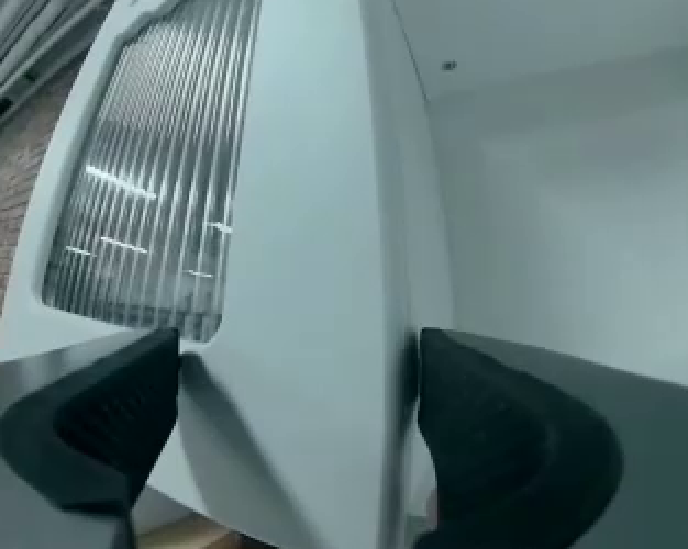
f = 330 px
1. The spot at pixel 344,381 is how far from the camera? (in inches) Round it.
4 in
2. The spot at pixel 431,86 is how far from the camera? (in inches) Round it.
13 in
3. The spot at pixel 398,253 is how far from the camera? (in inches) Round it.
4 in
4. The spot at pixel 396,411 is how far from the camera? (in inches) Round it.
4 in
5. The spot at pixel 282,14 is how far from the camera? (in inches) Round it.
5 in
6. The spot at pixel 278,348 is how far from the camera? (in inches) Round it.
4 in
